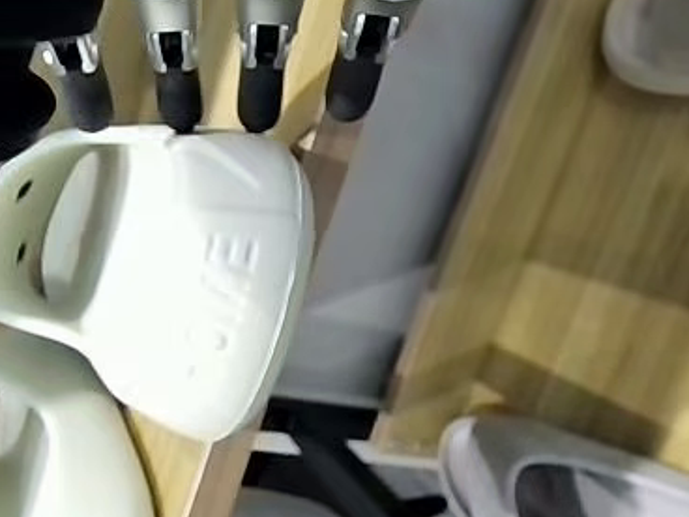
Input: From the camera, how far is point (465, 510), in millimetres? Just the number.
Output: 380
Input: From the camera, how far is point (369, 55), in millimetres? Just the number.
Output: 142
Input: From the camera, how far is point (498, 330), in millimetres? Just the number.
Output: 505
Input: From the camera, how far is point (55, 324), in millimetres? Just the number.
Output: 185
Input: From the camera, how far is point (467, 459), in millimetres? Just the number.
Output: 392
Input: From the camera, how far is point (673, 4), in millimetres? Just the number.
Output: 417
